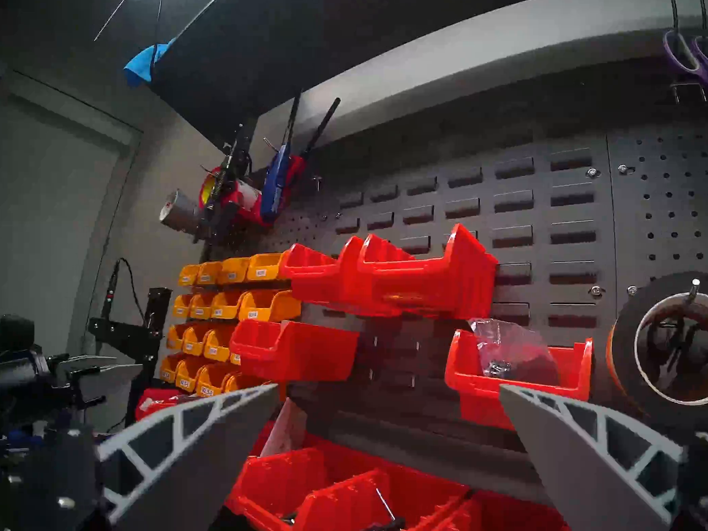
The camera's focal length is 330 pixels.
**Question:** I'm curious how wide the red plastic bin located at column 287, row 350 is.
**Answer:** about 7.4 centimetres

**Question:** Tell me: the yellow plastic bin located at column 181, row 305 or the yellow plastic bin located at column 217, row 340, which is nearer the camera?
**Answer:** the yellow plastic bin located at column 217, row 340

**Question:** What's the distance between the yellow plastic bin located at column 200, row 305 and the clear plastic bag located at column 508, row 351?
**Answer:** about 67.2 centimetres

